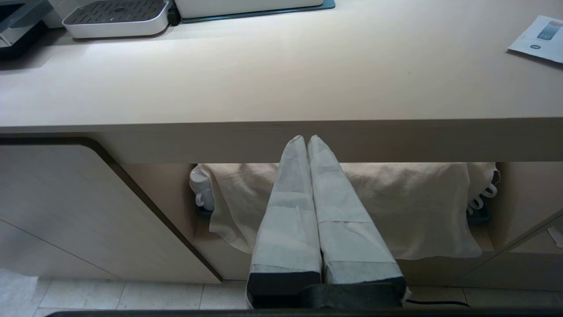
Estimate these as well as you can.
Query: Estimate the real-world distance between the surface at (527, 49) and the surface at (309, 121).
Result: 0.342 meters
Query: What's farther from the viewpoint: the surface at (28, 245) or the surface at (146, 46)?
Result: the surface at (28, 245)
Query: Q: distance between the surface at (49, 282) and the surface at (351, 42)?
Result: 1.469 meters
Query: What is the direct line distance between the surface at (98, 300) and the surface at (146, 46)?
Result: 1.086 meters
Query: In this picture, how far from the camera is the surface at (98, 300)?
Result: 1.118 meters
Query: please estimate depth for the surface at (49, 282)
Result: 1.175 meters
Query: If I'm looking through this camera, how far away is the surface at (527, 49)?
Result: 0.408 meters
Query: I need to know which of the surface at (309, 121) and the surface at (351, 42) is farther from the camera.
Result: the surface at (351, 42)
